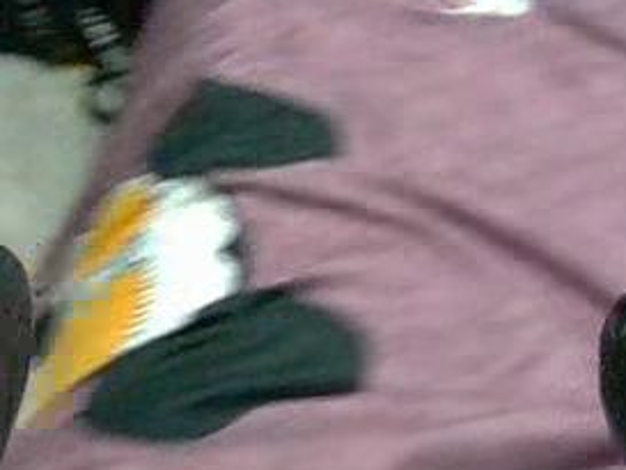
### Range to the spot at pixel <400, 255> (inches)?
15.4 inches

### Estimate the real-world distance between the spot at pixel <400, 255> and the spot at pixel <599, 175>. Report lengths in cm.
15.6 centimetres

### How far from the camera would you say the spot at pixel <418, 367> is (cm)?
33.6 centimetres

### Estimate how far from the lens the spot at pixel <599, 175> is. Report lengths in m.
0.491 metres

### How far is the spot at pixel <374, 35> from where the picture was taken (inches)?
21.7 inches

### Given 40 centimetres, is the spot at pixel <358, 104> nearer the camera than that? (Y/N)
N

